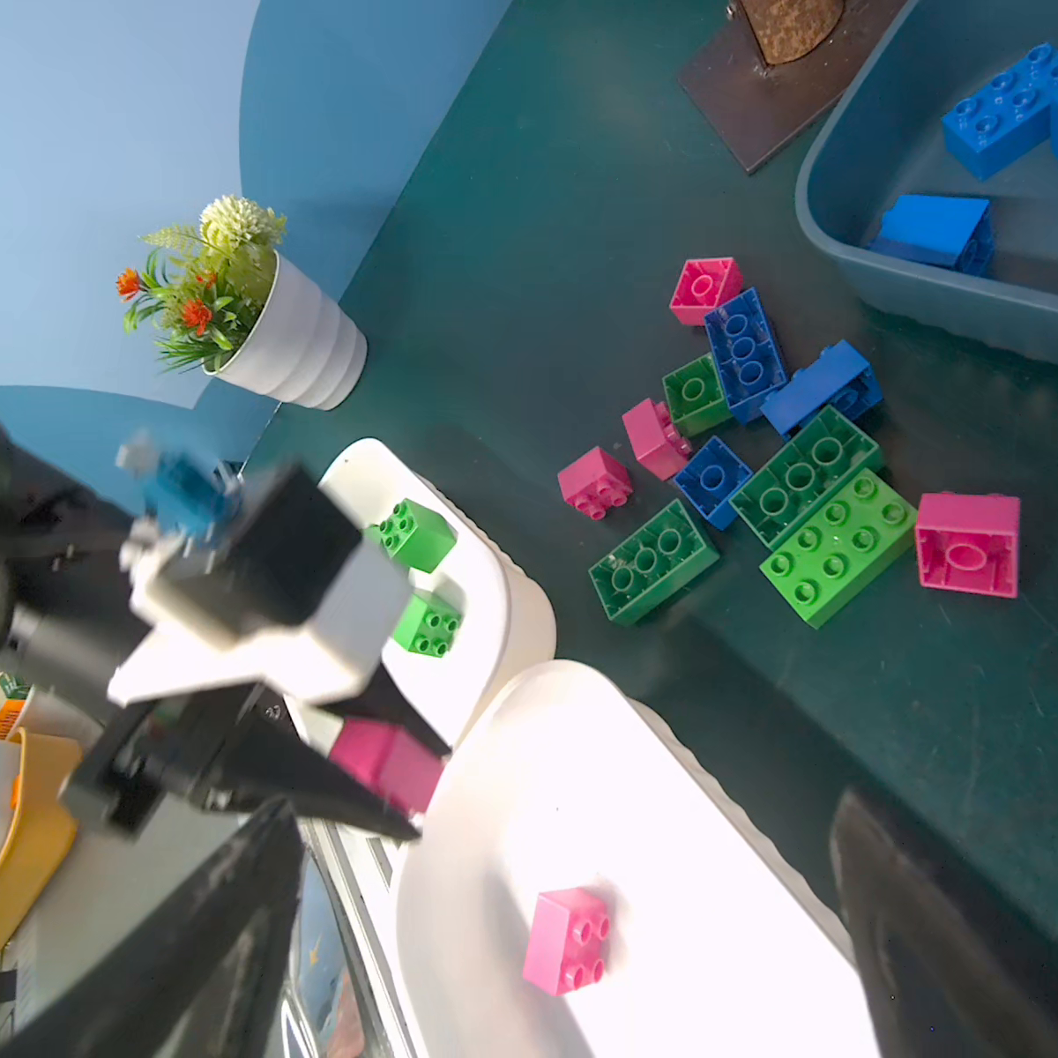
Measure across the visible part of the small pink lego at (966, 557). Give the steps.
Actual size: about 3.8 cm
Edges: (965, 592), (969, 496)
Size in pixels = sqrt((969 - 965)^2 + (592 - 496)^2) = 96 px
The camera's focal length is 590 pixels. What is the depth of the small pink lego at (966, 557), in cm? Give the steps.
Distance = focal length * actual size / size in pixels = 590 * 3.8 / 96 = 23.4 cm
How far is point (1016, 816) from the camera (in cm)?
21.2
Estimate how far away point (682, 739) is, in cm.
29.3
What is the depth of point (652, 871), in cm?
27.7
